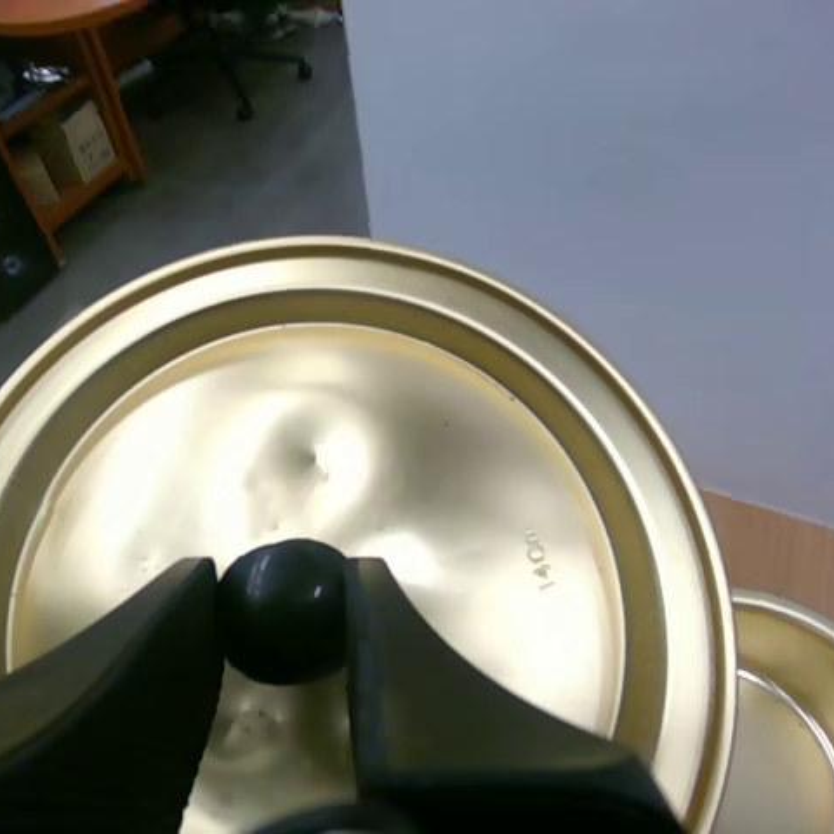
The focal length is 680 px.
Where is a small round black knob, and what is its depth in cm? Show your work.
Position in the image: (282, 598)
Endpoints: (281, 542), (281, 683)
Span in pixels = 683 - 542 = 141 px
Actual span ~ 2.5 cm
Distance = focal length * actual span / span in pixels = 680 * 2.5 / 141 = 12.1 cm
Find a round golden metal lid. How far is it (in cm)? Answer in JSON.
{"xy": [364, 398], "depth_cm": 15.2}
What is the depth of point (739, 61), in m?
0.31
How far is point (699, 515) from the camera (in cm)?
13.1
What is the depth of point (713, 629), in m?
0.13
